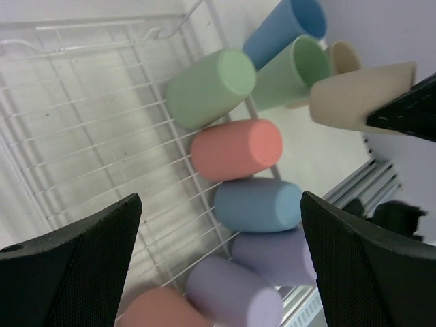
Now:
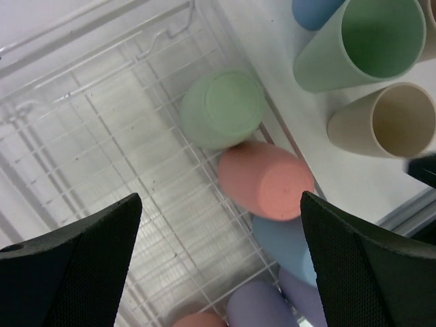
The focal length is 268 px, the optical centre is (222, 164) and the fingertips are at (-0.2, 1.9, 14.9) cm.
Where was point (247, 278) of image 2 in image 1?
[204, 256]
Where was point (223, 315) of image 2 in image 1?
[182, 292]
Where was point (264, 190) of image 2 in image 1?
[255, 137]
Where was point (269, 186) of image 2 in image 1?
[258, 135]
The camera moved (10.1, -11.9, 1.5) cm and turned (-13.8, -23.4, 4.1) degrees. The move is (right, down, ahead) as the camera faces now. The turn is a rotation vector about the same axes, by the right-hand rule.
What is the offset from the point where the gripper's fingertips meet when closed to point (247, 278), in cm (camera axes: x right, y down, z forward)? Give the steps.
Same point in image 1: (204, 256)
Lens distortion: small
With the camera's turn undone = (204, 256) rotated by (13.8, 23.4, -4.1) degrees = (320, 188)
Disparity in y = 188 - 278 = -90 px
Pixels from centre = 188 - 164 = 24 px
Depth = (focal length × move down - pixels from centre × move ahead) / disparity = (268 × (-11.9) - 24 × 1.5) / (-90) = (-3189.2 - 36) / (-90) = -3225.2 / (-90) = 35.8 cm
Right of the camera ≈ 3.5 cm
Down from the camera ≈ 15.4 cm
Offset = (right, down, depth) - fingertips = (3.5, 15.4, 35.8) - (-0.2, 1.9, 14.9) = (3.7, 13.5, 20.9) cm
Is that point where the fingertips would close? no
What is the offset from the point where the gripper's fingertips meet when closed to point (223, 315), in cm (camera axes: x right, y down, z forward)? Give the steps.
Same point in image 1: (182, 292)
Lens distortion: small
With the camera's turn undone = (182, 292) rotated by (13.8, 23.4, -4.1) degrees = (299, 220)
Disparity in y = 220 - 315 = -95 px
Pixels from centre = 220 - 164 = 56 px
Depth = (focal length × move down - pixels from centre × move ahead) / disparity = (268 × (-11.9) - 56 × 1.5) / (-95) = (-3189.2 - 84) / (-95) = -3273.2 / (-95) = 34.5 cm
Right of the camera ≈ 0.1 cm
Down from the camera ≈ 19.7 cm
Offset = (right, down, depth) - fingertips = (0.1, 19.7, 34.5) - (-0.2, 1.9, 14.9) = (0.3, 17.8, 19.6) cm
Is that point where the fingertips would close? no
